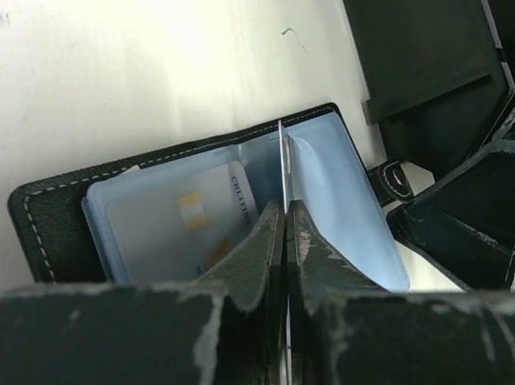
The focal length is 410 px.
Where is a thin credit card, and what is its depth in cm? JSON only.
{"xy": [181, 222], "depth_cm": 12.8}
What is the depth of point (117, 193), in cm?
11.8
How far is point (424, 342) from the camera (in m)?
0.030
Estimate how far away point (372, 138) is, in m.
0.236
